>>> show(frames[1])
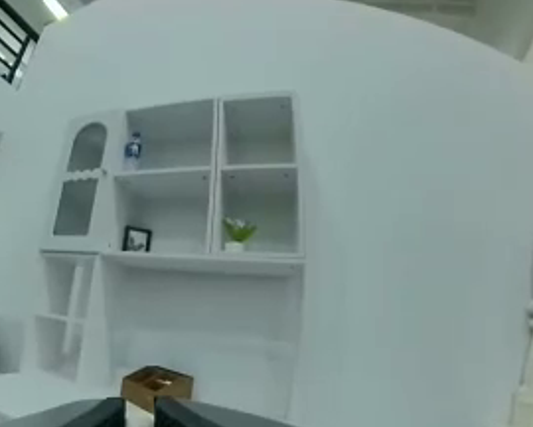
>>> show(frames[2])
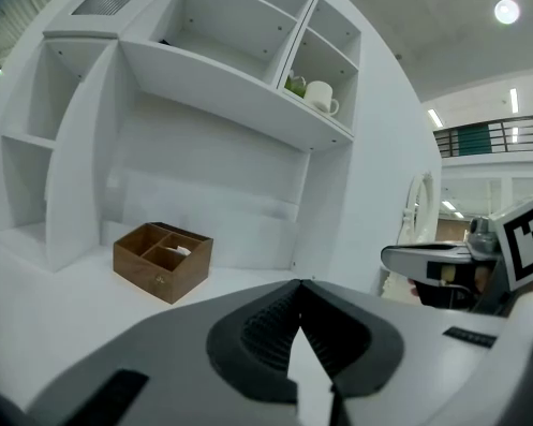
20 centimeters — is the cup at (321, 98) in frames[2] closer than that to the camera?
no
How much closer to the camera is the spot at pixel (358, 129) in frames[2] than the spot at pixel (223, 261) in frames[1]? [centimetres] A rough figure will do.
51 centimeters
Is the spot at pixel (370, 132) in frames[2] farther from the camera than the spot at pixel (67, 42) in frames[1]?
no
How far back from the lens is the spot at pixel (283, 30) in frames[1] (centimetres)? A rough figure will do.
approximately 163 centimeters
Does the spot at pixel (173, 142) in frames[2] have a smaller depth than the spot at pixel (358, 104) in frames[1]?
yes
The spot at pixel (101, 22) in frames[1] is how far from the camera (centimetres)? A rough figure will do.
approximately 195 centimeters
